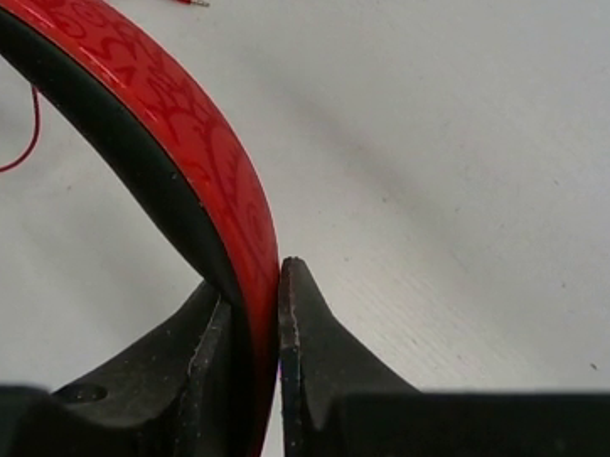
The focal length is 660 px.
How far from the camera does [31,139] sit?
46.8 cm

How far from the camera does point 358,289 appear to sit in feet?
1.42

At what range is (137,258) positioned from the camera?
1.458 ft

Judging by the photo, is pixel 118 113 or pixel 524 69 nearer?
pixel 118 113

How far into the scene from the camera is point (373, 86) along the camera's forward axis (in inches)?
18.26

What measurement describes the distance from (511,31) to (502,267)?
0.562 feet

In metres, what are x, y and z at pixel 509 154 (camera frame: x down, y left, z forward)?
(-0.051, -0.138, 0.447)

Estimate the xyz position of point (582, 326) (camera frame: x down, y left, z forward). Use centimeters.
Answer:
(6.1, -17.4, 41.9)

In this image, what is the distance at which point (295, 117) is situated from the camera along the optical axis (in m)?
0.46

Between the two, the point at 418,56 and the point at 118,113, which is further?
the point at 418,56

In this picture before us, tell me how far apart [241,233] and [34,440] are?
3.01 inches

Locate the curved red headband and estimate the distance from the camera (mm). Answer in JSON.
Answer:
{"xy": [113, 69], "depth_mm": 100}

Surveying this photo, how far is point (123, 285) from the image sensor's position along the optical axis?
44.1 cm

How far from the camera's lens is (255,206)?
11.6 cm

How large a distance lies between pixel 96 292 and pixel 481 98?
0.29m

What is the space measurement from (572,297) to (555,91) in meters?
0.14

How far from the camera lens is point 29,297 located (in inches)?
17.40

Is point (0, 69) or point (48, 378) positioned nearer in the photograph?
point (48, 378)
